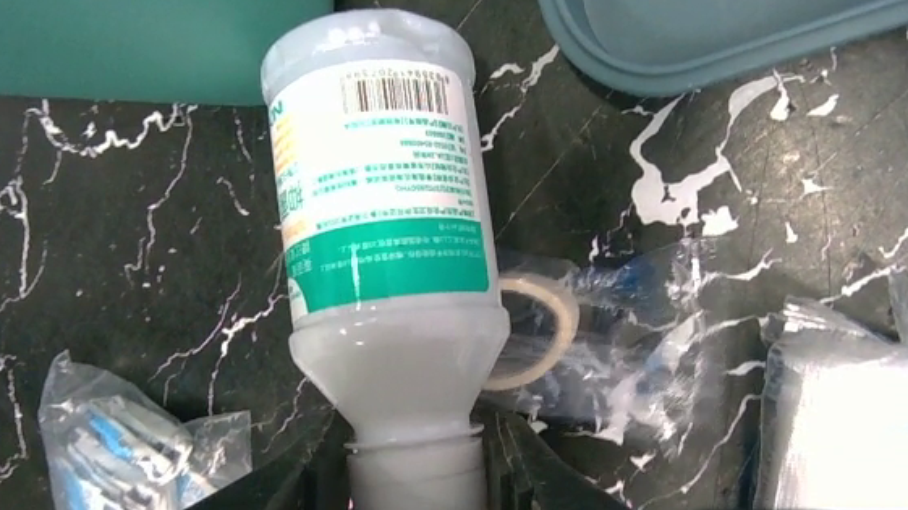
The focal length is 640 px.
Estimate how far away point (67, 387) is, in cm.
20.8
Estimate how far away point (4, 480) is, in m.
0.255
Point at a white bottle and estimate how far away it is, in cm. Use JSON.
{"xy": [395, 300], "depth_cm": 11.1}
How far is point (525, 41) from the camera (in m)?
0.146
